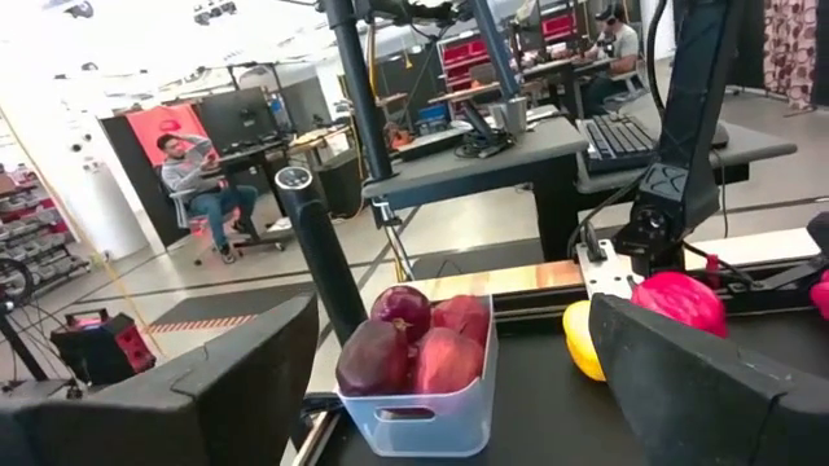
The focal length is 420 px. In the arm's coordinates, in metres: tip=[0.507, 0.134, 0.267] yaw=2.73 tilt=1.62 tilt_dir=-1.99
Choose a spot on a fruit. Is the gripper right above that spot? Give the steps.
Fruit: at (372, 363)
Spot straight below the gripper: below the image
Error right in the image ≈ -0.093 m
Error up in the image ≈ 0.221 m
Image right, in the arm's axes = (cos(yaw), sin(yaw)) = (cos(2.73), sin(2.73)) = (-0.916, 0.400)
Image up, in the arm's axes = (-sin(yaw), cos(yaw)) = (-0.400, -0.916)
Move = error right · image right + error up · image up = -0.093 · (-0.916, 0.400) + 0.221 · (-0.400, -0.916) = (-0.003, -0.240) m
New position = tip + move = (0.507, 0.134) + (-0.003, -0.240) = (0.504, -0.106) m
Distance to move = √((-0.003)² + (-0.240)²) = 0.240 m
Lined up (within 0.02 m)? 0.240 ≥ 0.02, so no
